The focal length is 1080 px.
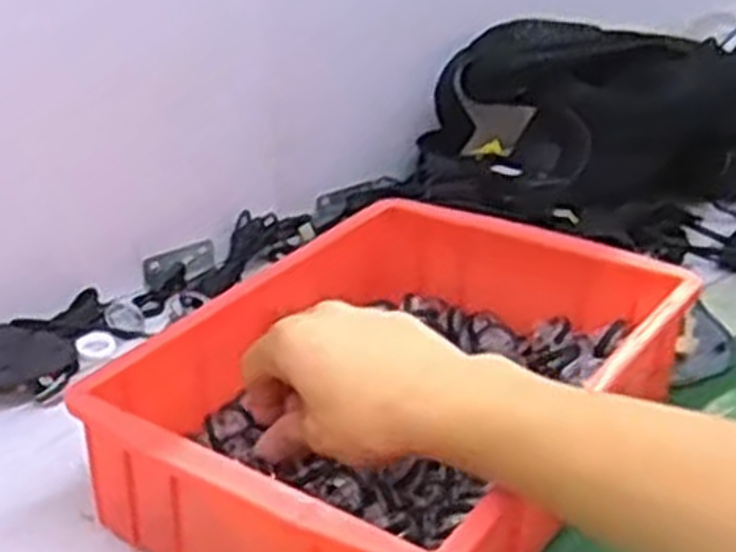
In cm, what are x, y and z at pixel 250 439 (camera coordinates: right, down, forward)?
(-6.1, 8.5, 55.4)

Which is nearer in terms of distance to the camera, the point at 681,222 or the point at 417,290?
the point at 417,290

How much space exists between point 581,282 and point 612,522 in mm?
269

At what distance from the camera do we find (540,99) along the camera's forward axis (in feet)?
2.91

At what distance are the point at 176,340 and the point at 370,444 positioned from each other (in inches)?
5.76

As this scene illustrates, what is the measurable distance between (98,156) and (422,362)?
1.209 feet

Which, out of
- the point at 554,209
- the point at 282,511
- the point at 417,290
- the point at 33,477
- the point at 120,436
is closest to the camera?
the point at 282,511

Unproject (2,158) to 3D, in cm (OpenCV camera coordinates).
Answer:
(-24.5, -7.9, 70.8)

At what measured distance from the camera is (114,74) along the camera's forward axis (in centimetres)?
73.5

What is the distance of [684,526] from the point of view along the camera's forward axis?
0.35 meters

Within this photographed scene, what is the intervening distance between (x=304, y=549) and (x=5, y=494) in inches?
7.84

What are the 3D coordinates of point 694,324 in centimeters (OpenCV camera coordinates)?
(19.9, 3.1, 69.0)

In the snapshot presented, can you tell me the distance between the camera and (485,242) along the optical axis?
659mm

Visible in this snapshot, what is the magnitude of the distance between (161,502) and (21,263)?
0.990ft

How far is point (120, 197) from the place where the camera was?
746mm

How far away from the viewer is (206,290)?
2.355 ft

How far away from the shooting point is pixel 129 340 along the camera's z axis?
0.68m

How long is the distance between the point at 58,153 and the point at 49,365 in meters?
0.17

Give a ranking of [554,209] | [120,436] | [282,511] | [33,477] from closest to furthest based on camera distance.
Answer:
[282,511] → [120,436] → [33,477] → [554,209]

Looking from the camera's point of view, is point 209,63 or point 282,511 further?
point 209,63

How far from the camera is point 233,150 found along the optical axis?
76.6 centimetres

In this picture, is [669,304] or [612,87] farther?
[612,87]

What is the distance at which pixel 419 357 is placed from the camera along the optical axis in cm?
46.3
